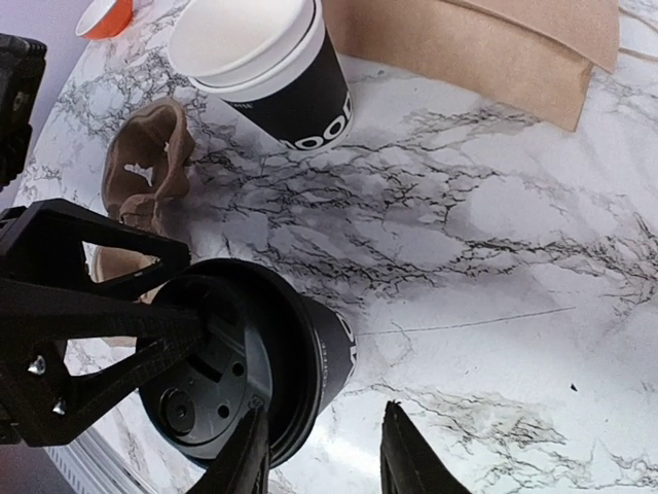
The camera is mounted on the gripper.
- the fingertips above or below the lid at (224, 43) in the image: below
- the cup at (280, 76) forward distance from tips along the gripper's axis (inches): 4.8
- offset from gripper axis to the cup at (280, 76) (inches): left by 0.8, up by 3.6
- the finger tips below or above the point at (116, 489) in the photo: above
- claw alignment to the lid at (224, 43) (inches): left by 1.8, up by 4.3
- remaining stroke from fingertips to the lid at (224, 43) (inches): 4.5
